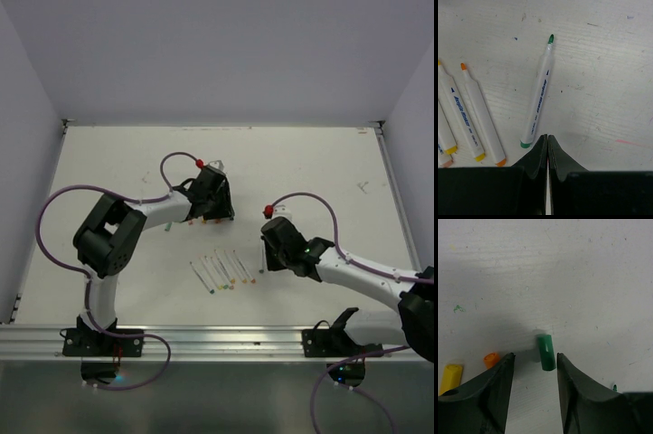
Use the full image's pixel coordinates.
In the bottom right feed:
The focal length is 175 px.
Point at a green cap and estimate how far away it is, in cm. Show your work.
Pixel: (545, 353)
Opposite edges: (542, 334), (548, 370)
Apparent span = √((548 - 542)² + (370 - 334)²) = 36 px
True span ≈ 3.4 cm
Depth = focal length · true span / apparent span = 175 · 3.4 / 36 = 16.5 cm
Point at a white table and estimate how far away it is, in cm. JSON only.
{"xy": [580, 273], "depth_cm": 16.0}
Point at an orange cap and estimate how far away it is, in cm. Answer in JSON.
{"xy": [491, 359], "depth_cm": 13.9}
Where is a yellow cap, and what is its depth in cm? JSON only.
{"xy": [451, 376], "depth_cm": 12.8}
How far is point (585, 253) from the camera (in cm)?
15.8
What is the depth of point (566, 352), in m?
0.17
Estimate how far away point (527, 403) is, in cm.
16.9
